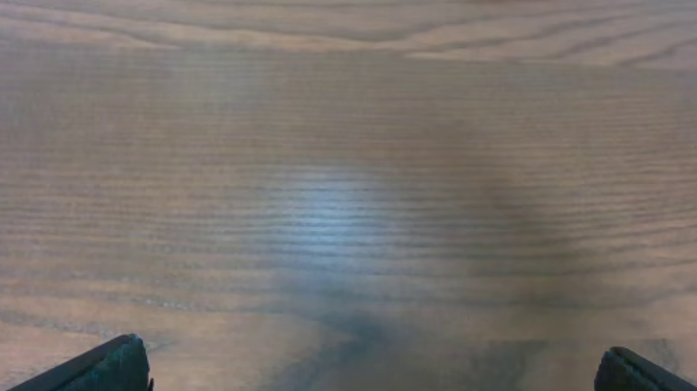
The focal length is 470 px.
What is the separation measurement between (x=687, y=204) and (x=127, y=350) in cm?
26.8

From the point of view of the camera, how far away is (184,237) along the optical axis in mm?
217

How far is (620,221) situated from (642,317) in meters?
0.051

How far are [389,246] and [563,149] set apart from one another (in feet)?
0.391

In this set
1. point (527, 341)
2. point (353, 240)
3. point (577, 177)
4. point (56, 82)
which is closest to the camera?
point (527, 341)

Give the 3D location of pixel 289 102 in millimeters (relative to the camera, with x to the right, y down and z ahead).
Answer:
(-33, -53, 267)

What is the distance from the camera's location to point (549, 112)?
0.887 feet

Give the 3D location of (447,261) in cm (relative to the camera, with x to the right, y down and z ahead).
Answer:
(4.7, 3.1, 21.4)

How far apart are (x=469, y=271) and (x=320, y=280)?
0.068 metres

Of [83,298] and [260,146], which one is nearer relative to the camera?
[83,298]

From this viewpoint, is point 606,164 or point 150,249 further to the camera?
point 606,164

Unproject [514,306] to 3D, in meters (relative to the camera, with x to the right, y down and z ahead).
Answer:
(0.075, 0.050, 0.203)

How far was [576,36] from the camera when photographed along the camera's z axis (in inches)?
12.23

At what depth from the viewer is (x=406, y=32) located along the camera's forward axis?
1.002 ft

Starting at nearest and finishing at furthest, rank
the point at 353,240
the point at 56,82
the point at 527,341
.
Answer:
1. the point at 527,341
2. the point at 353,240
3. the point at 56,82

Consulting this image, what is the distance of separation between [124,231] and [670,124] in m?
0.306

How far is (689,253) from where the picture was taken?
0.220 meters

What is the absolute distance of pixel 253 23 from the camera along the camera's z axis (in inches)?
11.99

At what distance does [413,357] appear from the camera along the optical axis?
0.189m

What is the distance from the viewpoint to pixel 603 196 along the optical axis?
23.8 centimetres

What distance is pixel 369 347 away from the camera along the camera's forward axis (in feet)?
0.627

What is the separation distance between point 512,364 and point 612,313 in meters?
0.056

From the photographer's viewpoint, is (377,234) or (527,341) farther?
(377,234)
